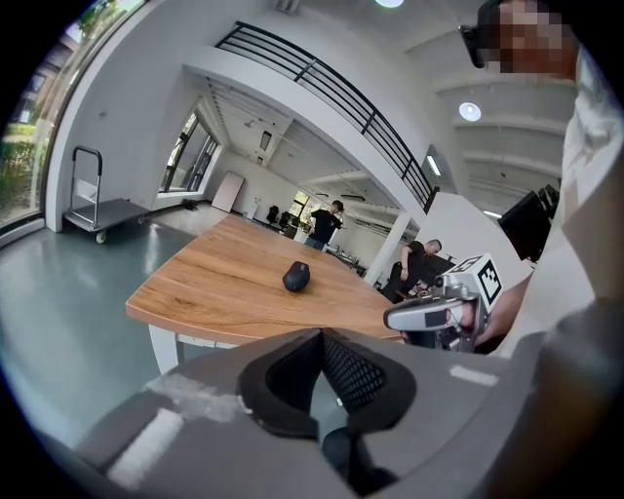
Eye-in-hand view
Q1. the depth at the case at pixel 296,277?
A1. around 39.8 cm

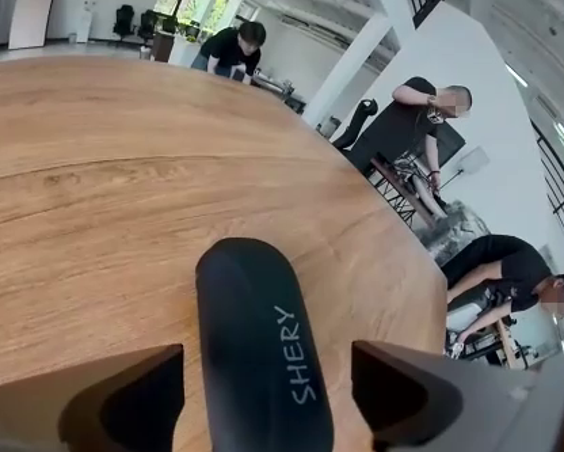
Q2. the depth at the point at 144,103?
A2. around 27.2 cm

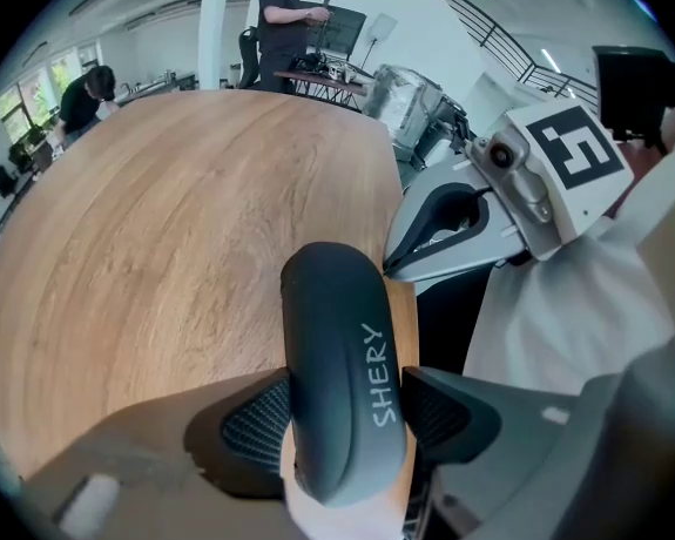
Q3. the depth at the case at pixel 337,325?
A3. around 8.3 cm

